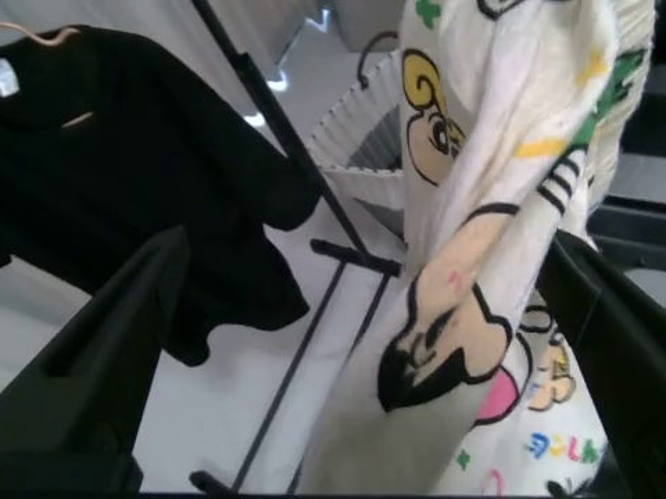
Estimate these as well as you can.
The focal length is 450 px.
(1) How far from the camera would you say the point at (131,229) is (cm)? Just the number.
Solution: 61.9
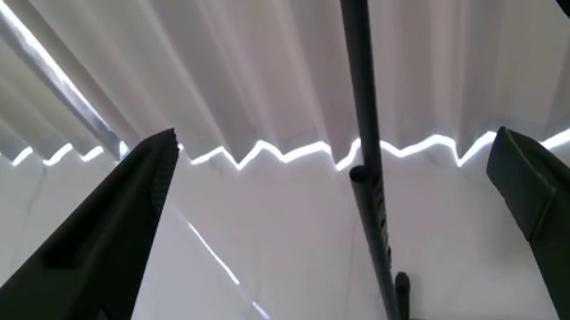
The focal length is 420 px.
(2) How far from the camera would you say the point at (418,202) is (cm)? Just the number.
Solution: 124.1
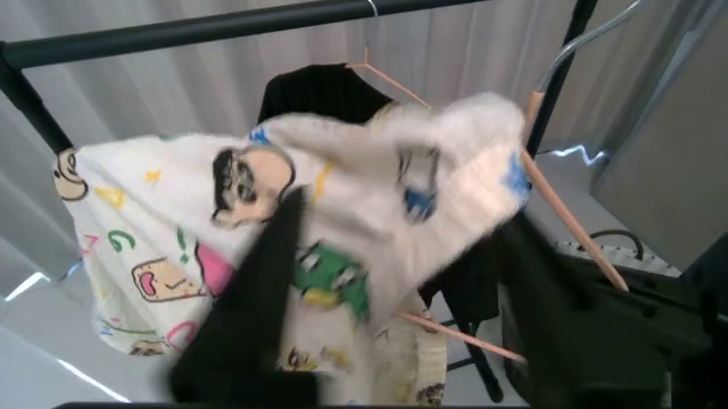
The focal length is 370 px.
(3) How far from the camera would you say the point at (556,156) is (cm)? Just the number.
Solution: 188.6
